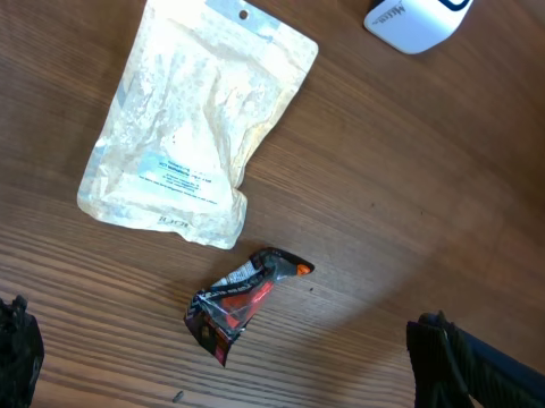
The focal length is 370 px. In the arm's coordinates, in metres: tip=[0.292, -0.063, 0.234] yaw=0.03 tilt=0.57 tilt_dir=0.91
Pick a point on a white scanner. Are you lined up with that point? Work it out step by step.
White scanner: pixel (413, 23)
Spot straight below the gripper: (123, 234)
Offset right in the image ~ 0.292 m
Offset up in the image ~ 0.221 m
Image right, in the arm's axes = (cos(yaw), sin(yaw)) = (cos(0.03), sin(0.03)) = (1.000, 0.030)
Image up, in the arm's axes = (-sin(yaw), cos(yaw)) = (-0.030, 1.000)
Move = offset right * image right + offset up * image up = 0.292 * (1.000, 0.030) + 0.221 * (-0.030, 1.000) = (0.285, 0.230) m
Target = tip + move = (0.292, -0.063) + (0.285, 0.230) = (0.577, 0.167) m
Distance to move = sqrt(0.285**2 + 0.230**2) = 0.366 m
Lined up (within 0.02 m)? 0.366 >= 0.02, so no
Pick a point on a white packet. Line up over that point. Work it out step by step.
White packet: pixel (219, 61)
Spot straight below the gripper: (123, 234)
Offset right in the image ~ 0.079 m
Offset up in the image ~ 0.154 m
Image right, in the arm's axes = (cos(yaw), sin(yaw)) = (cos(0.03), sin(0.03)) = (1.000, 0.030)
Image up, in the arm's axes = (-sin(yaw), cos(yaw)) = (-0.030, 1.000)
Move = offset right * image right + offset up * image up = 0.079 * (1.000, 0.030) + 0.154 * (-0.030, 1.000) = (0.074, 0.156) m
Target = tip + move = (0.292, -0.063) + (0.074, 0.156) = (0.366, 0.093) m
Distance to move = sqrt(0.074**2 + 0.156**2) = 0.173 m
Lined up before the move (within 0.02 m)? 0.173 >= 0.02, so no
